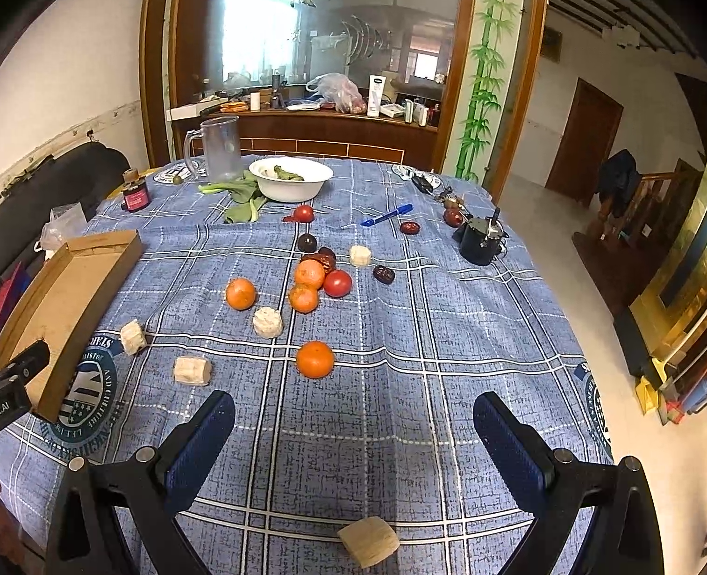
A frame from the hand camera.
deeper object, the surface at (256, 536) vs the surface at (388, 229) ... The surface at (388, 229).
distance camera to the surface at (277, 527) ... 14.4 centimeters.
lens-to-surface at (532, 124) distance ... 315.3 centimeters.
